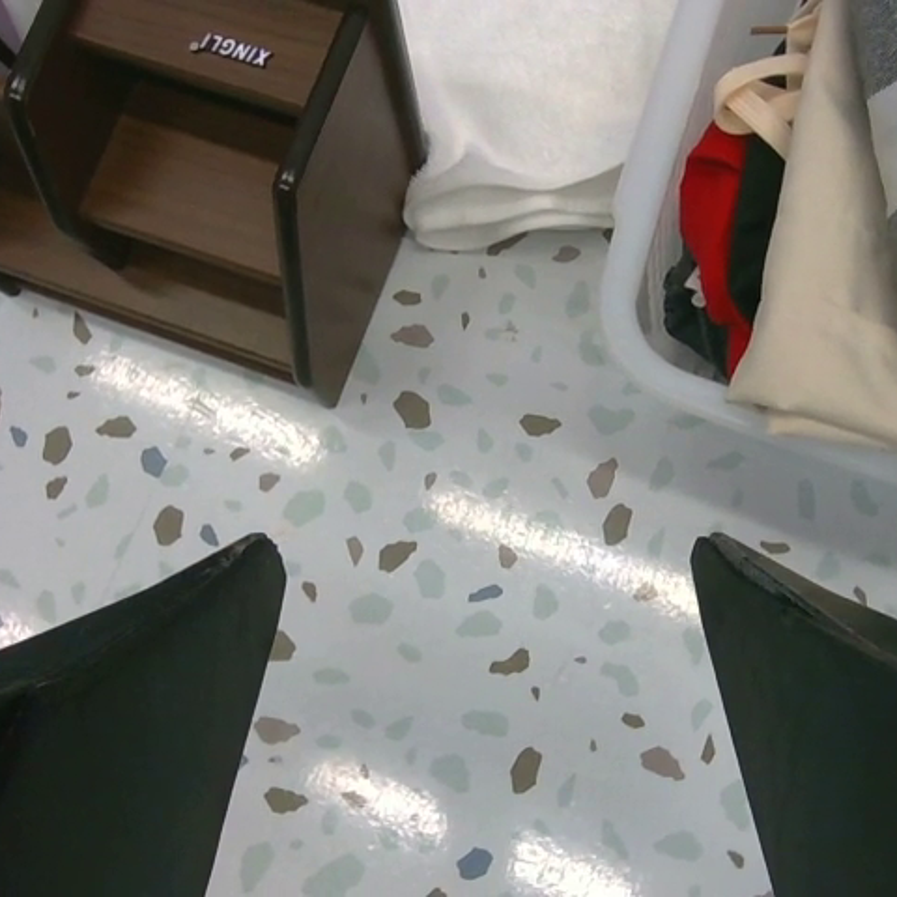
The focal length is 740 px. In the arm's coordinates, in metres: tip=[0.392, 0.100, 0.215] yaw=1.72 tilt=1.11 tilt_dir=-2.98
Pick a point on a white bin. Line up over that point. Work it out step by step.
White bin: at (711, 42)
Going straight down, the gripper lands at: (498, 598)
Offset right in the picture ~ 0.083 m
Offset up in the picture ~ 0.205 m
Picture right, in the arm's axes = (cos(yaw), sin(yaw)) = (cos(1.72), sin(1.72)) = (-0.149, 0.989)
Picture up, in the arm's axes = (-sin(yaw), cos(yaw)) = (-0.989, -0.149)
Move = offset right * picture right + offset up * picture up = 0.083 * (-0.149, 0.989) + 0.205 * (-0.989, -0.149) = (-0.215, 0.052) m
Target = tip + move = (0.392, 0.100) + (-0.215, 0.052) = (0.177, 0.152) m
Distance to move = sqrt((-0.215)**2 + 0.052**2) = 0.221 m
Lined up to begin with (within 0.02 m)? 0.221 >= 0.02, so no
